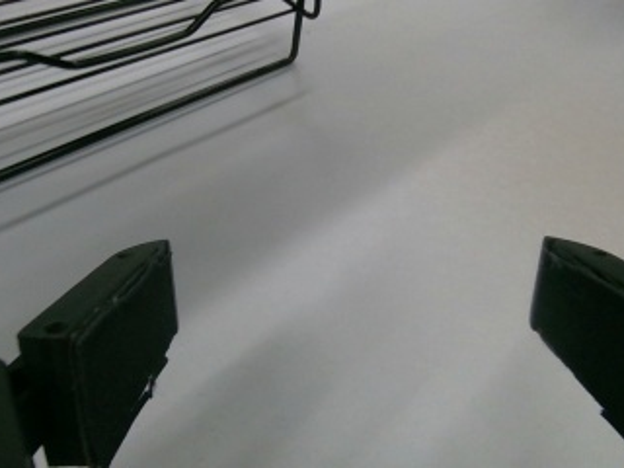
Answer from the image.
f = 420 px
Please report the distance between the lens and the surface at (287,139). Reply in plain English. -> Around 205 millimeters.
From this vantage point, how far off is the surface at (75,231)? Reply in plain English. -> It's roughly 161 millimeters from the lens.
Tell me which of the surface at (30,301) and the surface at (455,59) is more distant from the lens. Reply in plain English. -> My answer is the surface at (455,59).
